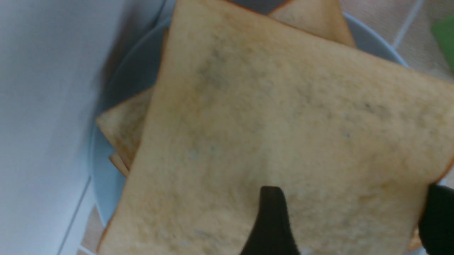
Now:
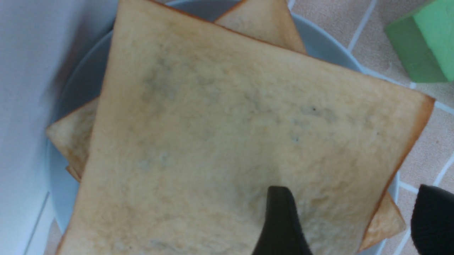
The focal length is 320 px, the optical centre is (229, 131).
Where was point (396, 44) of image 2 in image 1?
[444, 44]
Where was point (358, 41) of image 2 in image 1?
[403, 40]
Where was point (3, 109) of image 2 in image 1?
[53, 97]
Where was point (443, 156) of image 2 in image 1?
out of view
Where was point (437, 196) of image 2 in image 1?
on the gripper
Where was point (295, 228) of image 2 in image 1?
on the gripper
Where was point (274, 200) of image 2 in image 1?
on the gripper
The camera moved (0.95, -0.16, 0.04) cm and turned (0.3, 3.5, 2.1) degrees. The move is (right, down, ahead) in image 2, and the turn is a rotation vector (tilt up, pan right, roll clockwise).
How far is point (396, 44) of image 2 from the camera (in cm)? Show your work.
In image 1: (444, 44)
Lens distortion: small
Corrected for the turn = (444, 44) rotated by (-0.3, -3.5, -2.1) degrees = (413, 42)
Parallax in x = 413 - 396 = 17 px
Pixels from centre = 413 - 229 = 184 px
Depth = (focal length * move right - pixels from centre * move ahead) / parallax = (320 * 0.95 - 184 * 0.04) / 17 = (304 - 7.36) / 17 = 296.64 / 17 = 17.4 cm
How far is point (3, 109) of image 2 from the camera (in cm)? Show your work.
In image 1: (53, 97)
Lens distortion: small
Corrected for the turn = (53, 97) rotated by (-0.3, -3.5, -2.1) degrees = (26, 105)
Parallax in x = 26 - 3 = 23 px
Pixels from centre = 26 - 229 = -203 px
Depth = (focal length * move right - pixels from centre * move ahead) / parallax = (320 * 0.95 - (-203) * 0.04) / 23 = (304 - (-8.12)) / 23 = 312.12 / 23 = 13.6 cm
